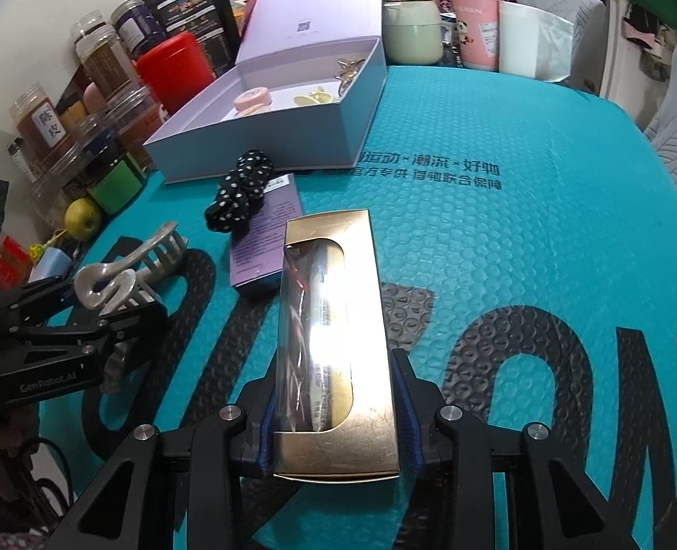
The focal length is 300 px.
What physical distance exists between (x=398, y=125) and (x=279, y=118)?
0.379 ft

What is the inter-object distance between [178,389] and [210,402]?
0.026 meters

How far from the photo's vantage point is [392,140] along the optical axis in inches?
9.33

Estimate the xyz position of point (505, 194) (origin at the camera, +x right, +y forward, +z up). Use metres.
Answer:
(0.115, 0.177, 0.056)

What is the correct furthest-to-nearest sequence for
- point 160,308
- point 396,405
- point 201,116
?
1. point 201,116
2. point 160,308
3. point 396,405

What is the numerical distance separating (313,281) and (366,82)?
0.228 m

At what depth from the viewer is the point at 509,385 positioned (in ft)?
0.374

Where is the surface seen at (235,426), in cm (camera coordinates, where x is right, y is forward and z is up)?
(-2.8, 7.0, -4.1)

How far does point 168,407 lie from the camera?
140 millimetres

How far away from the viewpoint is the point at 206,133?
22.2 centimetres

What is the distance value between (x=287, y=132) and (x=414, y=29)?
12.18 inches

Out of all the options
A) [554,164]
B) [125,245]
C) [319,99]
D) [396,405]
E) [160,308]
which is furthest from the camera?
[319,99]

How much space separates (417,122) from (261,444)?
0.279 m

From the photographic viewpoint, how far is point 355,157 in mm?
225

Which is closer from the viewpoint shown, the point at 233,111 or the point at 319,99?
the point at 319,99

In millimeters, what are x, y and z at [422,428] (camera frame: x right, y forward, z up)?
(23, 70, -41)

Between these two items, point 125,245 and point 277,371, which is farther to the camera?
point 125,245

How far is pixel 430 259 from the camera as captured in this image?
0.162m

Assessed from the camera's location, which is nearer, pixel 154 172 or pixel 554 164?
pixel 554 164

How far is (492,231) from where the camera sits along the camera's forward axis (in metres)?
0.163

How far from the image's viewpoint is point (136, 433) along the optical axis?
5.9 centimetres

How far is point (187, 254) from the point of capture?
0.686ft

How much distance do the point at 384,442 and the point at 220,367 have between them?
0.109m
